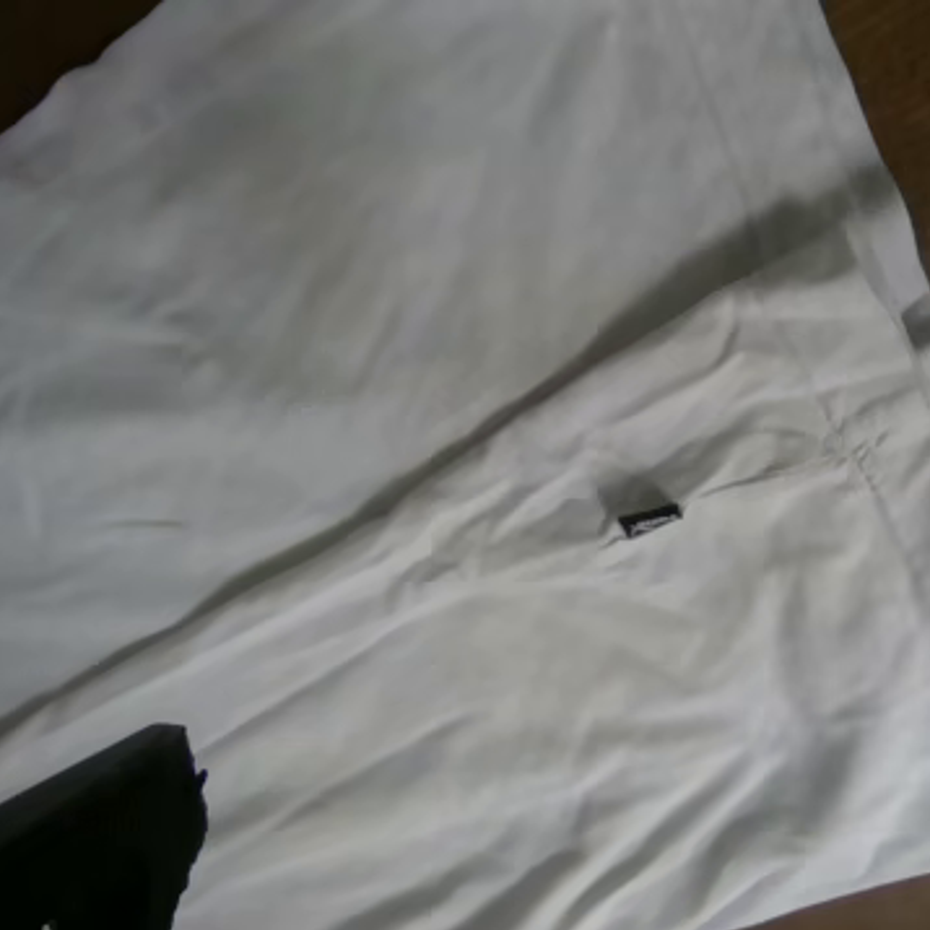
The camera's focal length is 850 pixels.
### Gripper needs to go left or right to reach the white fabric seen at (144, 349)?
left

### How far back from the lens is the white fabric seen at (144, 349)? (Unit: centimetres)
23.7 cm

